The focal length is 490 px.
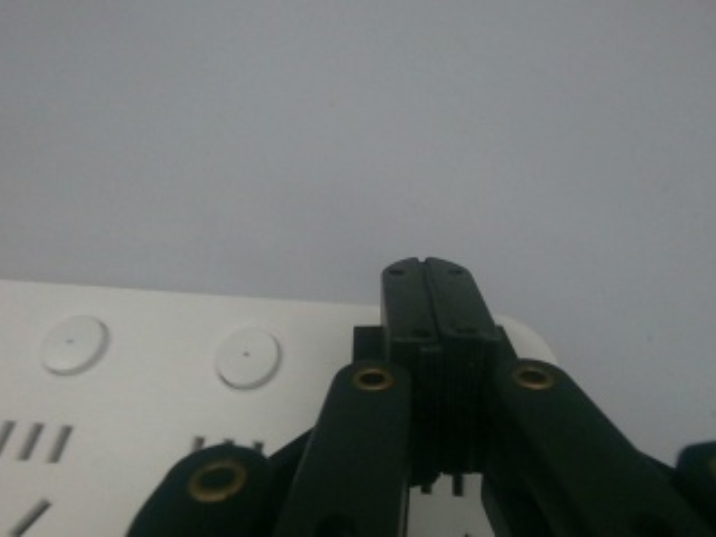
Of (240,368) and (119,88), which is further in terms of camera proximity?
(119,88)

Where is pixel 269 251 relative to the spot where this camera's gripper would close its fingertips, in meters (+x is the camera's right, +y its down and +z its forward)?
(-0.042, -0.012, 0.057)

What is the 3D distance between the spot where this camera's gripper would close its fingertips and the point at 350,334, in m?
0.02

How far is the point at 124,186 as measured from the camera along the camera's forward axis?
0.19 meters

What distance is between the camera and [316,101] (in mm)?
214

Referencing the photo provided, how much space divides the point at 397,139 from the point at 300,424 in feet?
0.43

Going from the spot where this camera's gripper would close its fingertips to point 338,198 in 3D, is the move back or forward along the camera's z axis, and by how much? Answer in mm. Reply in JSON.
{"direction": "forward", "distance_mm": 71}

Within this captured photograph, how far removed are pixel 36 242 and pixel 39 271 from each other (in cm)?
1.3

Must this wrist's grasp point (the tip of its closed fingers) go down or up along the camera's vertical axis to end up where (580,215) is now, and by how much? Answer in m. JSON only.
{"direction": "up", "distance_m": 0.026}

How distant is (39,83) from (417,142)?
0.577 ft

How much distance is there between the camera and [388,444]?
57 mm

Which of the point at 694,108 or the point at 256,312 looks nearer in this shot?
the point at 256,312

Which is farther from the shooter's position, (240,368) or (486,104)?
(486,104)

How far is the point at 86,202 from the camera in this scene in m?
0.18

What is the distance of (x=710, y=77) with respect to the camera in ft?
0.73

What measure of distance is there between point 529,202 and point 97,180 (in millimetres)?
166

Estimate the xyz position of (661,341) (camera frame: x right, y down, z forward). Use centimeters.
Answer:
(9.5, 2.3, 14.9)

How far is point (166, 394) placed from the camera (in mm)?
109

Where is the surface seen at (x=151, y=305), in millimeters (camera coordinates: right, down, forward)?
(-52, 9, 122)

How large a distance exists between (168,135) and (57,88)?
67 millimetres

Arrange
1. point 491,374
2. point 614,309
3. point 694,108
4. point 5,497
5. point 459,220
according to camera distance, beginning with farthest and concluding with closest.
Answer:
point 694,108
point 459,220
point 614,309
point 5,497
point 491,374

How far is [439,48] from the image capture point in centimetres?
23.6

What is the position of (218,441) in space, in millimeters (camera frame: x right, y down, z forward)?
(-29, 37, 103)

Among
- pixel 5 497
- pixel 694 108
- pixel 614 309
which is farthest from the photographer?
pixel 694 108

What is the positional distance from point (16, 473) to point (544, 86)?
233mm

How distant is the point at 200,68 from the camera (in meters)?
0.23

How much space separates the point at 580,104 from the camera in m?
0.21
